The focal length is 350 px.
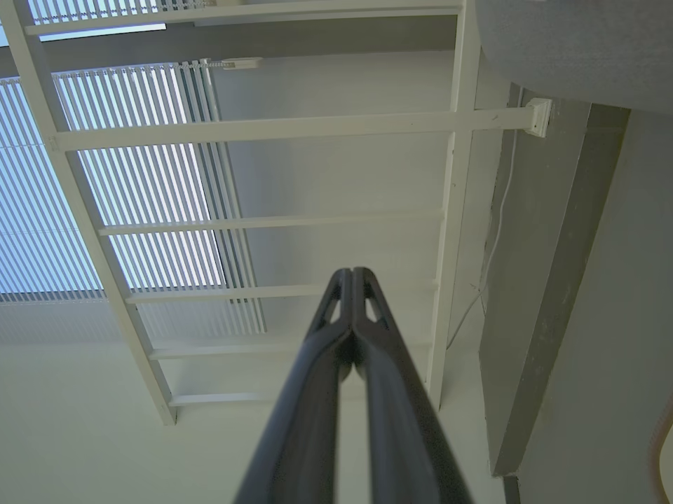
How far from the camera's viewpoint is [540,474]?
0.882 m

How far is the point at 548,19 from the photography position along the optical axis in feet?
0.807

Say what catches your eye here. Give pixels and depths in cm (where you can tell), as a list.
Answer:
- white railing [258,129]: 68.7 cm
- thin cable [503,206]
- dark concrete step [545,280]: 70.3 cm

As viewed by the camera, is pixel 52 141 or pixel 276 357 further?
pixel 276 357

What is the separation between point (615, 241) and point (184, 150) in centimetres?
100.2

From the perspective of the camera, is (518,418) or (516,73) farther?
(518,418)

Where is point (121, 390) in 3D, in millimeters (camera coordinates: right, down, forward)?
(-786, 508, 1249)

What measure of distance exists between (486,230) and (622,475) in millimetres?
660

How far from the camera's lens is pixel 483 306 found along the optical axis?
1.046 m

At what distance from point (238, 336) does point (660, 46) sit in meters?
1.217

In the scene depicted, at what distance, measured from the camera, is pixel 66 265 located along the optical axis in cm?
122.3

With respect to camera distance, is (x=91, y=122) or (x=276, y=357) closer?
(x=91, y=122)

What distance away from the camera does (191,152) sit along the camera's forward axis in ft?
3.047

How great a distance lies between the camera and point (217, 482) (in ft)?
3.630

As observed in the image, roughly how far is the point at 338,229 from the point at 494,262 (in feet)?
1.505

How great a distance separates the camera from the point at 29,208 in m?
1.116

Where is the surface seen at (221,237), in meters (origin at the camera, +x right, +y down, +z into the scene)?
(-0.348, -0.043, 1.045)

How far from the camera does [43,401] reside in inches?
48.84
